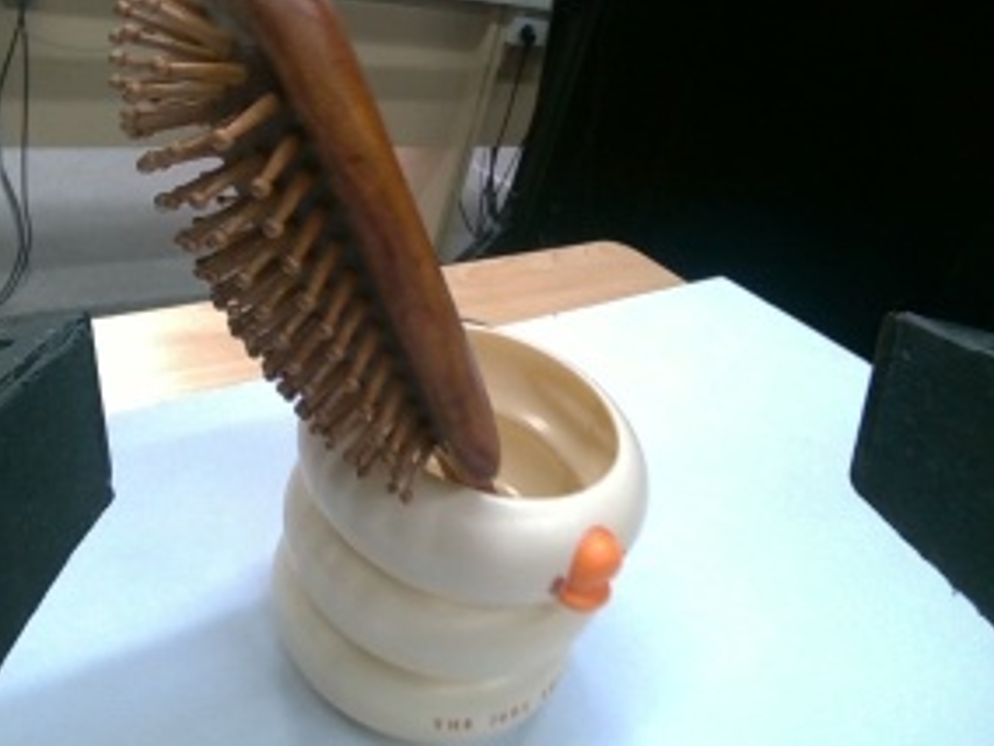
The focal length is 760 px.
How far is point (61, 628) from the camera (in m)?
0.24
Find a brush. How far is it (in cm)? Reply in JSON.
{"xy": [358, 204], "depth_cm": 12.3}
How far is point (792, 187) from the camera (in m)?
1.18
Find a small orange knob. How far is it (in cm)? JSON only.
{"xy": [593, 569], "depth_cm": 18.7}
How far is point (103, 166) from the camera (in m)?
1.77
